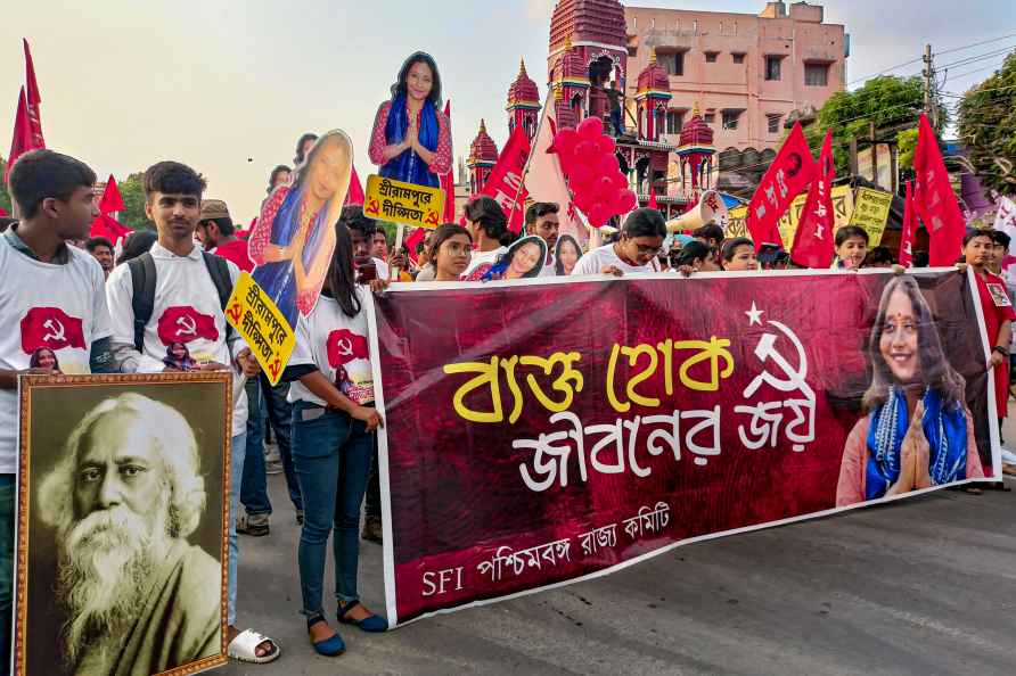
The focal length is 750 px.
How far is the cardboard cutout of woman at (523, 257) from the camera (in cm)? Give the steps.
Endpoints: (501, 257), (546, 257)
Physical size ≈ 26.0 cm
Size in pixels = 546 − 501 = 45 px
Depth = focal length × physical size ÷ size in pixels = 750 × 26.0 ÷ 45 = 433.3 cm
